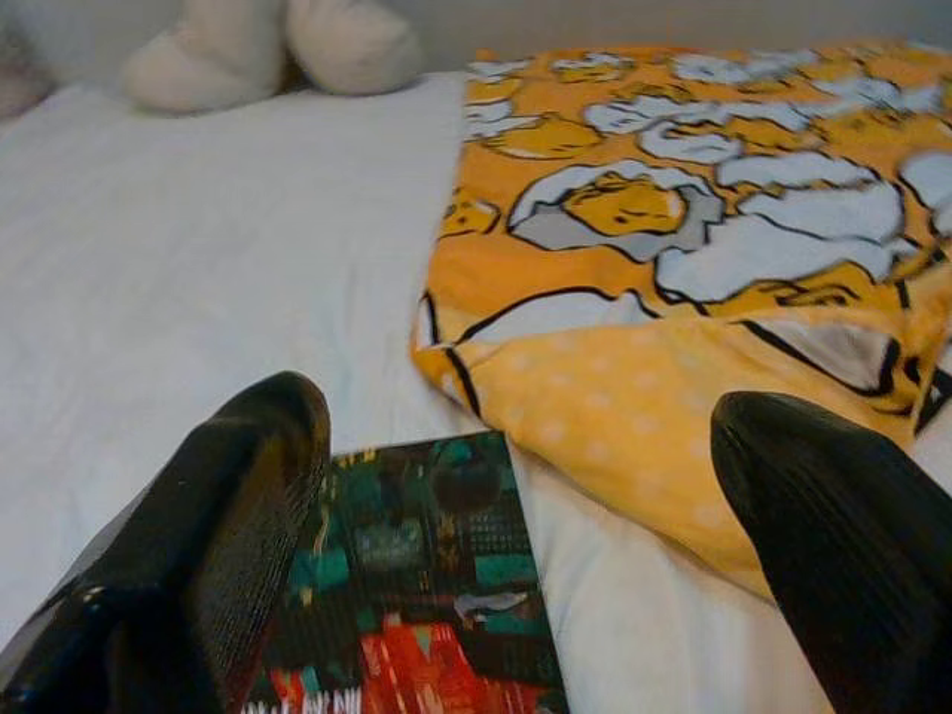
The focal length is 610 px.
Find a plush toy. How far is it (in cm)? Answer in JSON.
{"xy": [219, 60], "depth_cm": 95.8}
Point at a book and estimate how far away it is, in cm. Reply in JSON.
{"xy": [411, 613], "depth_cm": 22.9}
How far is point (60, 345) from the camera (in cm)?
43.3
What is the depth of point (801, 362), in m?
0.301
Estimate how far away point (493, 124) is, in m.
0.779
